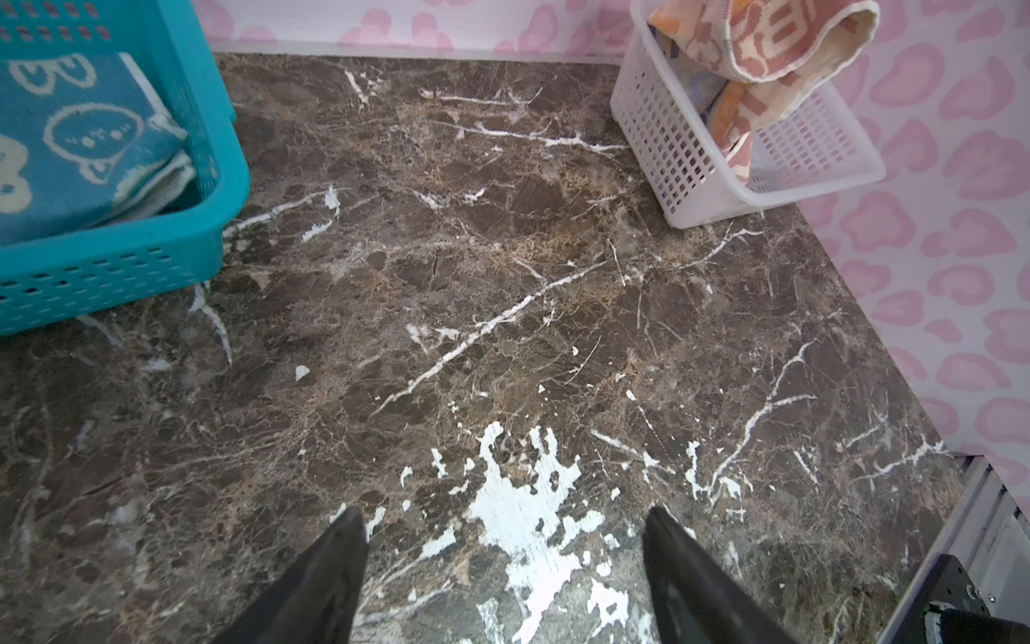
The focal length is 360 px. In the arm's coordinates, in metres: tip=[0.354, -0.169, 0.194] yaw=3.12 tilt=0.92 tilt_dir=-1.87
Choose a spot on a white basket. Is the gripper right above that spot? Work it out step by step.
White basket: pixel (696, 161)
Where the gripper would land: (408, 505)
Offset right in the image: about 0.262 m
Offset up in the image: about 0.304 m
Image right, in the arm's axes = (cos(yaw), sin(yaw)) = (cos(3.12), sin(3.12)) = (-1.000, 0.022)
Image up, in the arm's axes = (-sin(yaw), cos(yaw)) = (-0.022, -1.000)
Move = offset right * image right + offset up * image up = 0.262 * (-1.000, 0.022) + 0.304 * (-0.022, -1.000) = (-0.269, -0.298) m
New position = tip + move = (0.354, -0.169) + (-0.269, -0.298) = (0.085, -0.467) m
Distance to move = sqrt((-0.269)^2 + (-0.298)^2) = 0.401 m
Lined up (within 0.02 m)? 0.401 >= 0.02, so no
